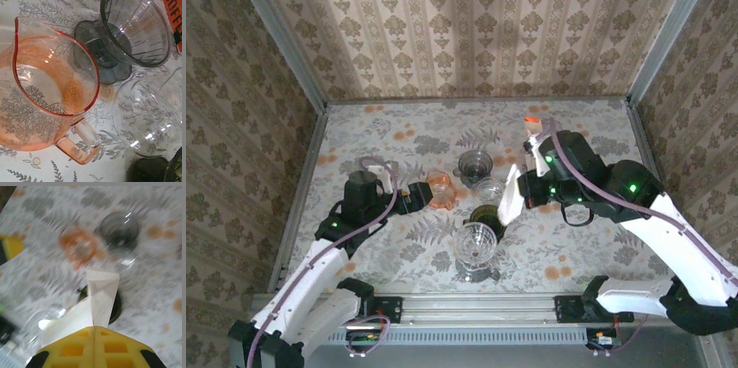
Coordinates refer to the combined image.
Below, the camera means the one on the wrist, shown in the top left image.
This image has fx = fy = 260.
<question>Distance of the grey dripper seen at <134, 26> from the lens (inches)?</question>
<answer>13.3</answer>
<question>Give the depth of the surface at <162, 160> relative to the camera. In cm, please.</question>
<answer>34.0</answer>
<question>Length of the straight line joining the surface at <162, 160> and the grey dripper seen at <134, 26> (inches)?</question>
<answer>7.1</answer>
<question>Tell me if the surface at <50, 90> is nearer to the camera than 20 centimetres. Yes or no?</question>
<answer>no</answer>
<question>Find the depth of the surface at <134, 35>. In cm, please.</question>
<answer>34.4</answer>
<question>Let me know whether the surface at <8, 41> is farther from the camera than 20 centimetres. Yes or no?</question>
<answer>yes</answer>
